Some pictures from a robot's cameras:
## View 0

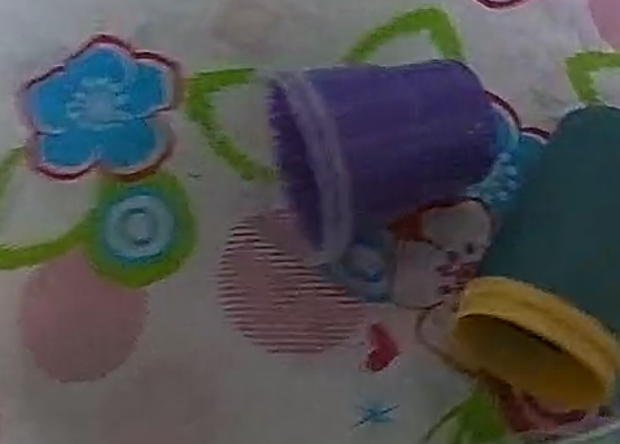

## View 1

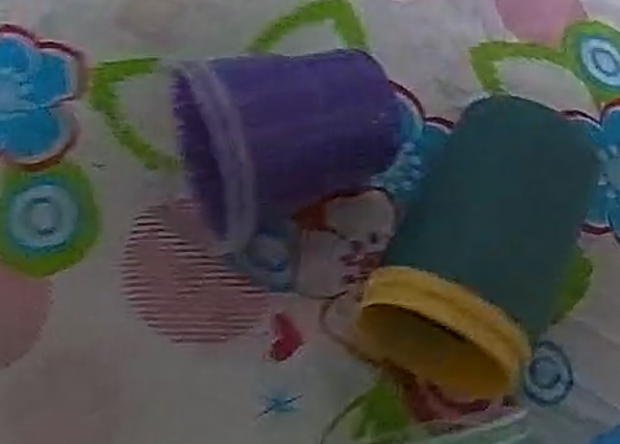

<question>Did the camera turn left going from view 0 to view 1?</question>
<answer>no</answer>
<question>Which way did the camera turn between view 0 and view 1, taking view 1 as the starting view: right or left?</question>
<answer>left</answer>
